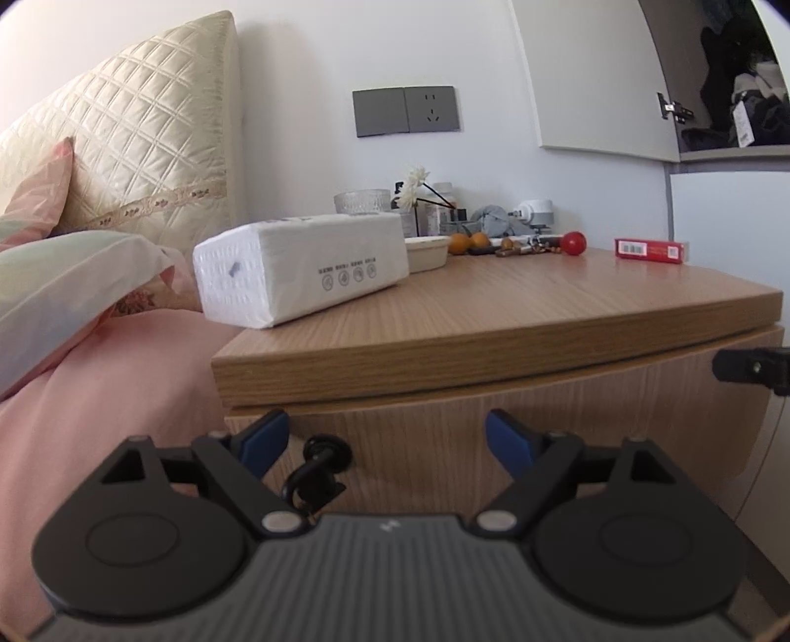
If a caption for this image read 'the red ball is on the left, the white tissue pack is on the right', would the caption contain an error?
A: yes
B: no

A

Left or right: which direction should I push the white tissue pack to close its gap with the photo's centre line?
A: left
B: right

B

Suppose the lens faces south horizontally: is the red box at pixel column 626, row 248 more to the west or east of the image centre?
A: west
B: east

A

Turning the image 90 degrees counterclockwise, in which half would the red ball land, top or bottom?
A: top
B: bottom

A

